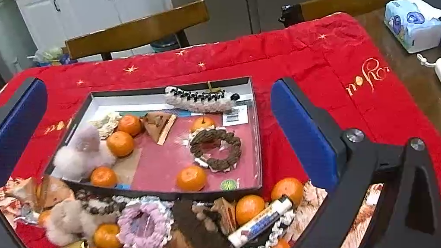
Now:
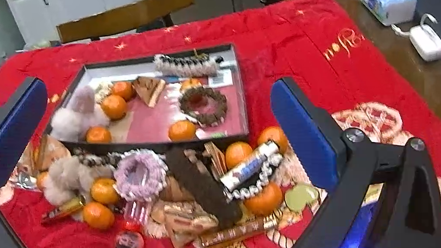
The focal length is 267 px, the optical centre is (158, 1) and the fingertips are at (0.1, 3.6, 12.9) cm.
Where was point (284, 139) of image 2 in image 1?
[299, 190]
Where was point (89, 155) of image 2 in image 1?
[92, 199]
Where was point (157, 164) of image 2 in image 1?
[163, 218]
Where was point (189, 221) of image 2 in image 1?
out of view
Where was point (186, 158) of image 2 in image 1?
[193, 215]
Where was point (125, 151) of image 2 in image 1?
[131, 198]
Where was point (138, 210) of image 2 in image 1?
out of view
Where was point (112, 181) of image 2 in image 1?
[116, 228]
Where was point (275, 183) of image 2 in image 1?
[284, 240]
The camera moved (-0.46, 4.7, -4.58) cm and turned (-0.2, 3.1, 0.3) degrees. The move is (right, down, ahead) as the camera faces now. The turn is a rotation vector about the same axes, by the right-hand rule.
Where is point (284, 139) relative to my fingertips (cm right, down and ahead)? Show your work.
Same point in image 1: (299, 190)
Lens distortion: too large to triangulate
Estimated depth ≈ 26.7 cm
Right of the camera ≈ 15.4 cm
Down from the camera ≈ 16.8 cm
From the fingertips = (right, down, depth) - fingertips = (15.4, 16.8, 26.7) - (0.1, 3.6, 12.9) = (15.3, 13.2, 13.8) cm
Between the fingers? no
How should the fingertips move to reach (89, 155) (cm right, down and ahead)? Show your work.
Same point in image 1: (92, 199)
Lens distortion: too large to triangulate
Estimated depth ≈ 30.1 cm
Right of the camera ≈ -9.1 cm
Down from the camera ≈ 20.2 cm
From the fingertips = (right, down, depth) - fingertips = (-9.1, 20.2, 30.1) - (0.1, 3.6, 12.9) = (-9.2, 16.6, 17.2) cm
Between the fingers? no
